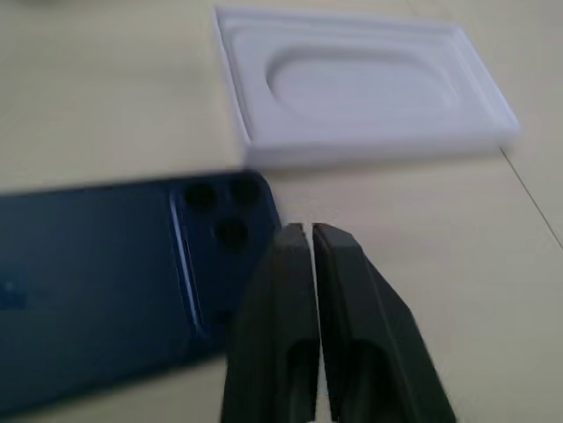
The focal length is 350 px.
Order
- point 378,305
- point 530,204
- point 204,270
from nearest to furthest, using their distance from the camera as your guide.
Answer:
point 378,305
point 204,270
point 530,204

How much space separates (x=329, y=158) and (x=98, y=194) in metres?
0.108

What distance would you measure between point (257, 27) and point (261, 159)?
9.8 cm

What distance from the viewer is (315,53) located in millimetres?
213

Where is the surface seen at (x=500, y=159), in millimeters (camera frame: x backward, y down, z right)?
(-211, -31, 137)

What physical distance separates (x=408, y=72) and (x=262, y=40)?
0.099 meters

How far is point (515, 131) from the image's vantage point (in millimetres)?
225

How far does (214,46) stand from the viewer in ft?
0.645

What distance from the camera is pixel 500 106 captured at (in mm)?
233

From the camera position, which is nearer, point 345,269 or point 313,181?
point 345,269

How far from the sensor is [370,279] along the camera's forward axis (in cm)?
6.9

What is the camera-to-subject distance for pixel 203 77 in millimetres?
184

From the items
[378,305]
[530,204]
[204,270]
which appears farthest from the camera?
[530,204]

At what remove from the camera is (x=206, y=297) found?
0.436ft

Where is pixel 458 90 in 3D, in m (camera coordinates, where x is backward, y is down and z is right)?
(-0.231, -0.081, 0.122)

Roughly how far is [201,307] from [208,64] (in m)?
0.131

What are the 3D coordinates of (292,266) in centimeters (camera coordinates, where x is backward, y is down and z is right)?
(-7.3, 1.2, 0.3)

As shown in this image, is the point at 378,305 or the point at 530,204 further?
the point at 530,204

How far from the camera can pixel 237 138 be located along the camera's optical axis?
171 millimetres

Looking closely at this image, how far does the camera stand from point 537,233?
0.627ft

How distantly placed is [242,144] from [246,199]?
3.2 centimetres

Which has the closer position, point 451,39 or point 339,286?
point 339,286
